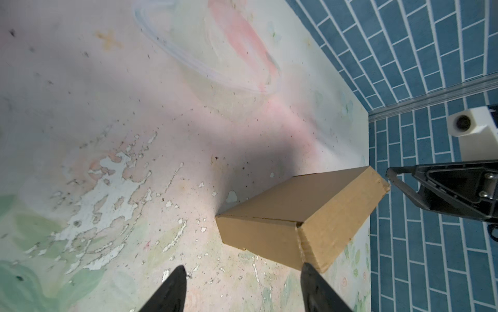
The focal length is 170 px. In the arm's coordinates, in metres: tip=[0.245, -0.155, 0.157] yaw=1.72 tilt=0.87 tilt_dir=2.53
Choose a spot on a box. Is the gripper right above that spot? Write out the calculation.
Box: at (296, 224)
Spot straight below the gripper: (159, 229)
Gap right in the picture ≈ 0.069 m
Gap up in the picture ≈ 0.015 m
Picture right, in the arm's axes = (cos(yaw), sin(yaw)) = (cos(1.72), sin(1.72)) = (-0.149, 0.989)
Picture up, in the arm's axes = (-sin(yaw), cos(yaw)) = (-0.989, -0.149)
Move = gap right × picture right + gap up × picture up = 0.069 × (-0.149, 0.989) + 0.015 × (-0.989, -0.149) = (-0.025, 0.066) m
Target = tip + move = (0.245, -0.155) + (-0.025, 0.066) = (0.220, -0.089) m
Distance to move = √((-0.025)² + 0.066²) = 0.071 m
Lined up (within 0.02 m)? 0.071 ≥ 0.02, so no
